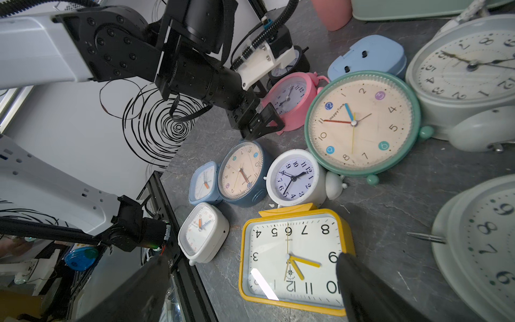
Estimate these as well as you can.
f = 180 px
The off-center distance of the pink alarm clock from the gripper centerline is 3 inches right.
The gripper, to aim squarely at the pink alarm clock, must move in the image up.
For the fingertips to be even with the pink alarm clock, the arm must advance 12 inches.
